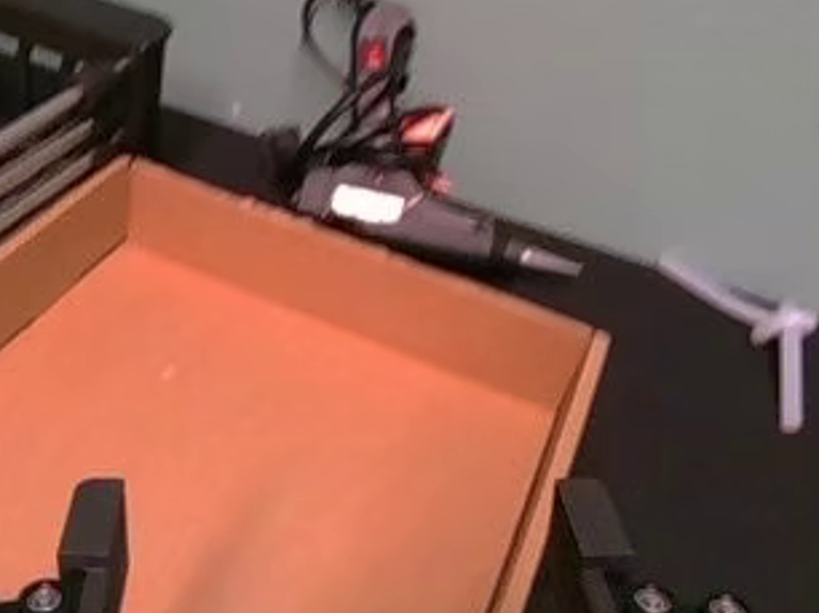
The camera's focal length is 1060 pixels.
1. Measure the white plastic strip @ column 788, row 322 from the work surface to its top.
2.3 centimeters
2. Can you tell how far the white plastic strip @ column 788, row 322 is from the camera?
42.2 centimeters
